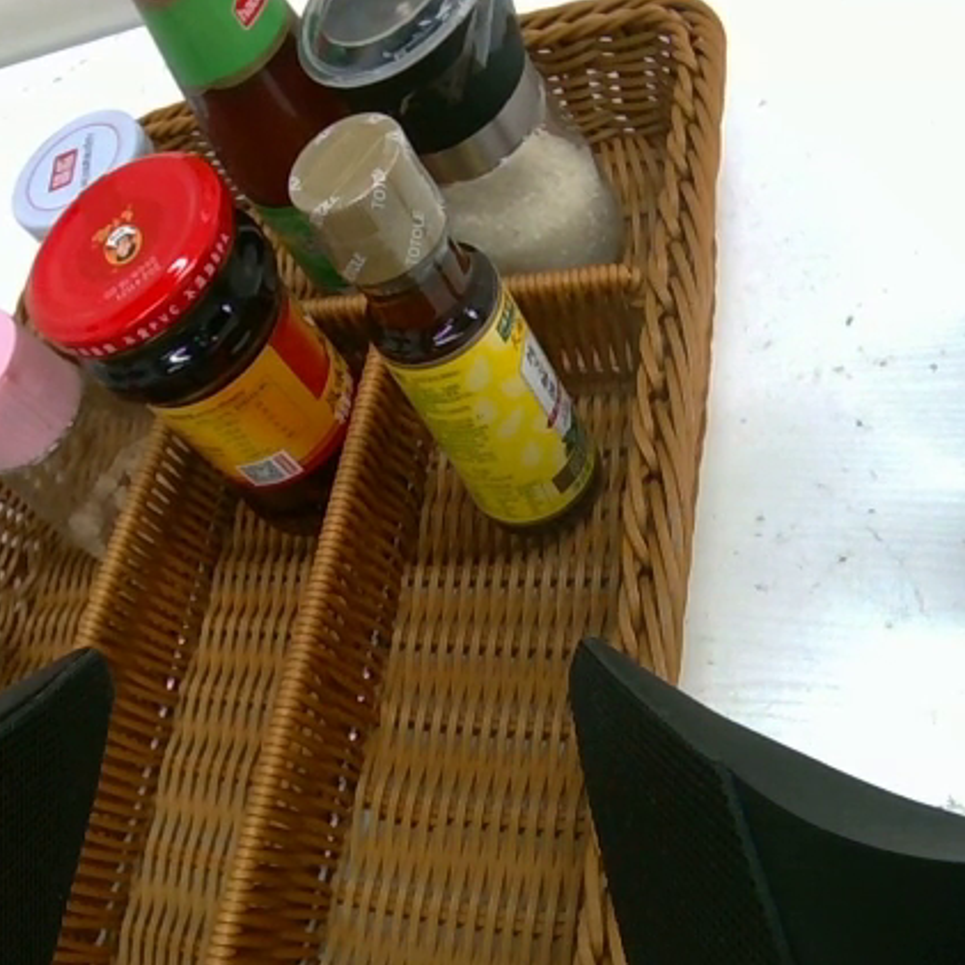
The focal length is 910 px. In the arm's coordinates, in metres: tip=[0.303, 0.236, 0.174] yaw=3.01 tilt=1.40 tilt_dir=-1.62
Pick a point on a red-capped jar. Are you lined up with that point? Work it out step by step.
Red-capped jar: pixel (152, 280)
Going straight down, the gripper lands at: (567, 831)
Gap right in the image ~ -0.058 m
Gap up in the image ~ 0.118 m
Image right, in the arm's axes = (cos(yaw), sin(yaw)) = (cos(3.01), sin(3.01)) = (-0.991, 0.131)
Image up, in the arm's axes = (-sin(yaw), cos(yaw)) = (-0.131, -0.991)
Move = gap right * image right + gap up * image up = -0.058 * (-0.991, 0.131) + 0.118 * (-0.131, -0.991) = (0.042, -0.125) m
Target = tip + move = (0.303, 0.236) + (0.042, -0.125) = (0.345, 0.111) m
Length of the move = sqrt(0.042**2 + (-0.125)**2) = 0.132 m
Lined up (within 0.02 m)? 0.132 >= 0.02, so no
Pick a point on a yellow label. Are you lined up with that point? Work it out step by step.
Yellow label: pixel (493, 402)
Going straight down, the gripper lands at: (567, 831)
Gap right in the image ~ 0.013 m (as if seen from straight overhead; perspective puts the point's pixel left of the landing spot)
Gap up in the image ~ 0.095 m
Image right, in the arm's axes = (cos(yaw), sin(yaw)) = (cos(3.01), sin(3.01)) = (-0.991, 0.131)
Image up, in the arm's axes = (-sin(yaw), cos(yaw)) = (-0.131, -0.991)
Move = gap right * image right + gap up * image up = 0.013 * (-0.991, 0.131) + 0.095 * (-0.131, -0.991) = (-0.025, -0.092) m
Target = tip + move = (0.303, 0.236) + (-0.025, -0.092) = (0.278, 0.144) m
Length of the move = sqrt((-0.025)**2 + (-0.092)**2) = 0.095 m
Lined up (within 0.02 m)? 0.095 >= 0.02, so no
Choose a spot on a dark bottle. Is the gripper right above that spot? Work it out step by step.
Dark bottle: pixel (448, 331)
Going straight down, the gripper lands at: (567, 831)
Gap right in the image ~ 0.010 m (as if seen from straight overhead; perspective puts the point's pixel left of the landing spot)
Gap up in the image ~ 0.098 m
Image right, in the arm's axes = (cos(yaw), sin(yaw)) = (cos(3.01), sin(3.01)) = (-0.991, 0.131)
Image up, in the arm's axes = (-sin(yaw), cos(yaw)) = (-0.131, -0.991)
Move = gap right * image right + gap up * image up = 0.010 * (-0.991, 0.131) + 0.098 * (-0.131, -0.991) = (-0.023, -0.096) m
Target = tip + move = (0.303, 0.236) + (-0.023, -0.096) = (0.280, 0.140) m
Length of the move = sqrt((-0.023)**2 + (-0.096)**2) = 0.099 m
Lined up (within 0.02 m)? 0.099 >= 0.02, so no
